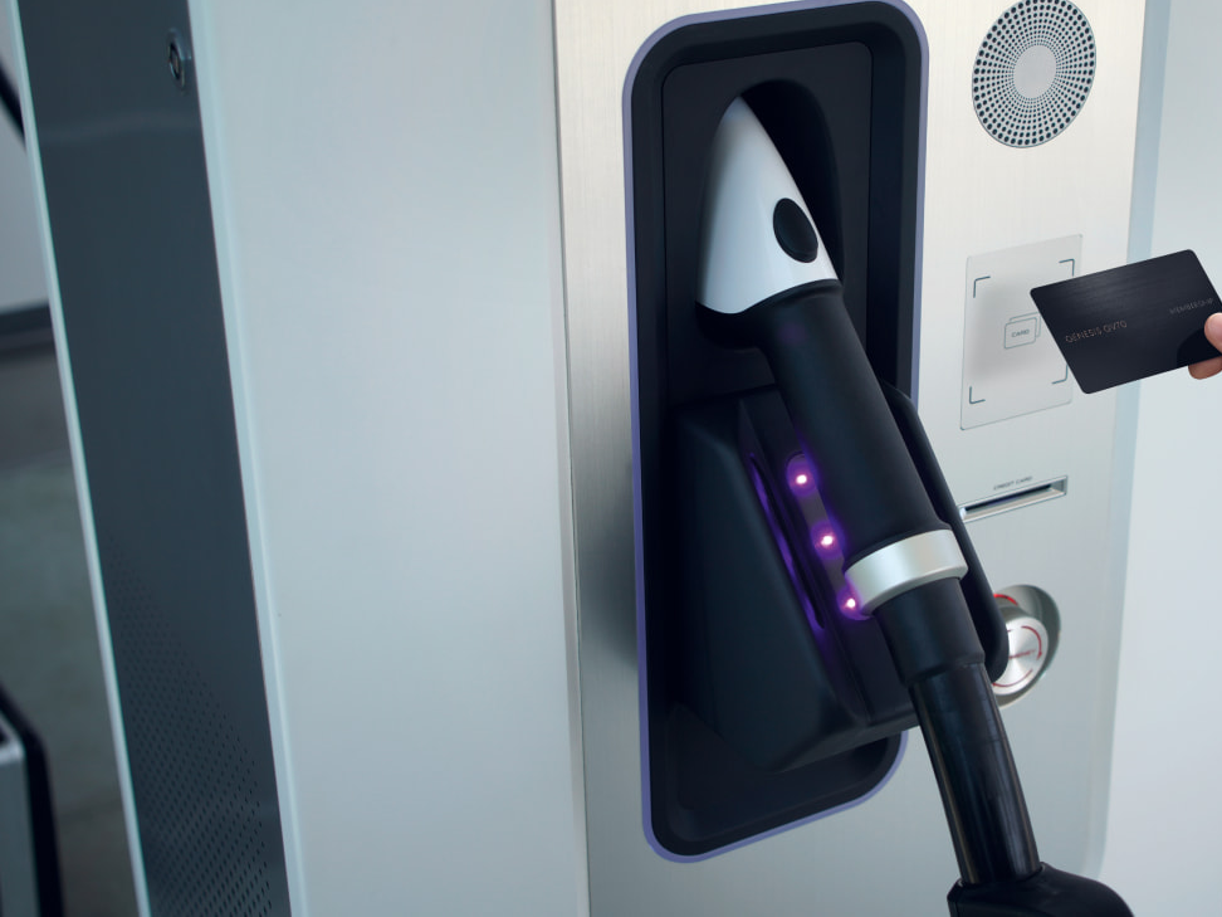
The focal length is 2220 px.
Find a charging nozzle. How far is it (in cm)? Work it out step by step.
Position in the image: (753, 222)
Opposite edges: (739, 98), (763, 301)
Size in the image = sqrt((763 - 739)^2 + (301 - 98)^2) = 204 px
Real size: about 9.8 cm
Distance = focal length * real size / size in the image = 2220 * 9.8 / 204 = 106.6 cm
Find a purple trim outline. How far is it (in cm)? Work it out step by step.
Position in the image: (635, 380)
Opposite edges: (687, 858), (795, 4)
Size in the image = sqrt((795 - 687)^2 + (858 - 4)^2) = 861 px
Real size: about 40.7 cm
Distance = focal length * real size / size in the image = 2220 * 40.7 / 861 = 104.9 cm
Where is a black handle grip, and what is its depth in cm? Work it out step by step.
Position in the image: (842, 419)
Opposite edges: (785, 294), (897, 540)
Size in the image = sqrt((897 - 785)^2 + (540 - 294)^2) = 270 px
Real size: about 12.5 cm
Distance = focal length * real size / size in the image = 2220 * 12.5 / 270 = 102.8 cm
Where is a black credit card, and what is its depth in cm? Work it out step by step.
Position in the image: (1130, 320)
Opposite edges: (1052, 336), (1220, 301)
Size in the image = sqrt((1220 - 1052)^2 + (336 - 301)^2) = 172 px
Real size: about 9.2 cm
Distance = focal length * real size / size in the image = 2220 * 9.2 / 172 = 118.7 cm
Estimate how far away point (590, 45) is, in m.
1.014
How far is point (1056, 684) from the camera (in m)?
1.321
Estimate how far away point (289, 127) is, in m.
0.954
